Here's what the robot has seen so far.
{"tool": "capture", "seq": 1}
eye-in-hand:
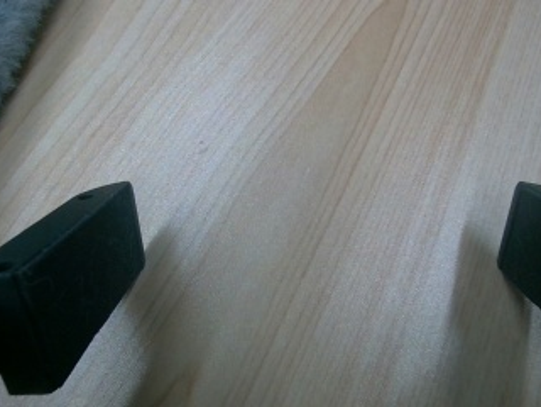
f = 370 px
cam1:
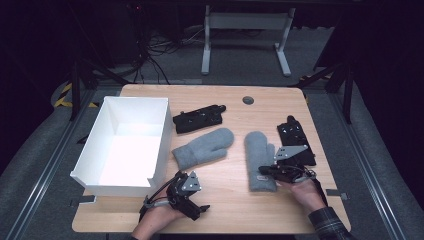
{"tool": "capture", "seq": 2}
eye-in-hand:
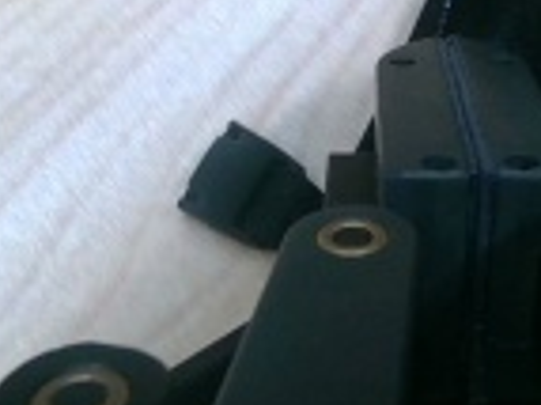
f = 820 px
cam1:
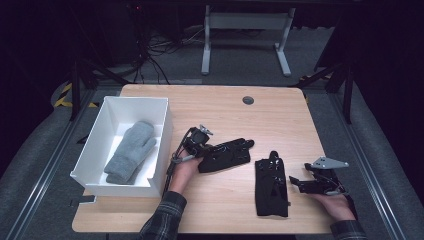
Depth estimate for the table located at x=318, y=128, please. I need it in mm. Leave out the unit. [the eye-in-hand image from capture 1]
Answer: 111
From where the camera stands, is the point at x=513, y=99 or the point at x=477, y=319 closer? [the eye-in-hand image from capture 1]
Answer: point at x=477, y=319
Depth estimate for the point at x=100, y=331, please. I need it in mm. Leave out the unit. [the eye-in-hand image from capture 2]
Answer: 114
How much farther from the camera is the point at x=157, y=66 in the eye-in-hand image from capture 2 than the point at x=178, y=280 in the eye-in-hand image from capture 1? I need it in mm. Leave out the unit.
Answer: 26
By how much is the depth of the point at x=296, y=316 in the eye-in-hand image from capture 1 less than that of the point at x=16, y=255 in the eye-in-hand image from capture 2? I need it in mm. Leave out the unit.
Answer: 26
